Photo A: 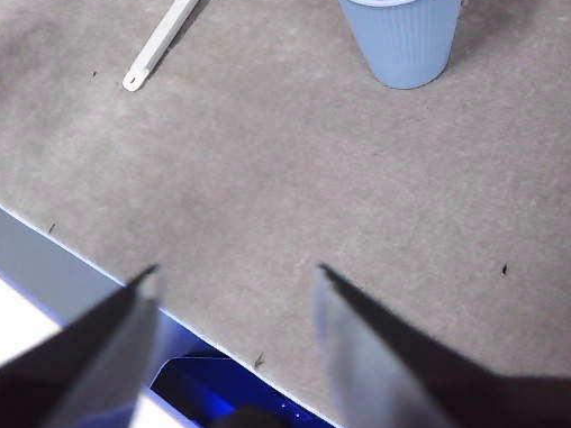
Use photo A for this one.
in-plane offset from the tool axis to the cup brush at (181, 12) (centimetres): left 5.3, up 4.6
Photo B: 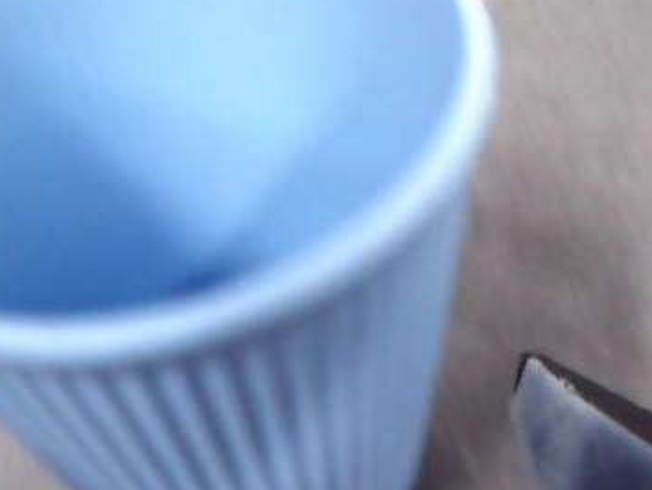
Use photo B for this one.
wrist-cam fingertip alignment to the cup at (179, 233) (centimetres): left 1.0, up 0.8
